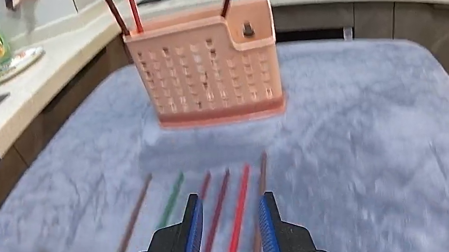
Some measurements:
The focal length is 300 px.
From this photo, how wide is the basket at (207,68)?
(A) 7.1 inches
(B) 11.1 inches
(A)
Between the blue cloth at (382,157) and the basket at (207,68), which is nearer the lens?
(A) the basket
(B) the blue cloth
(B)
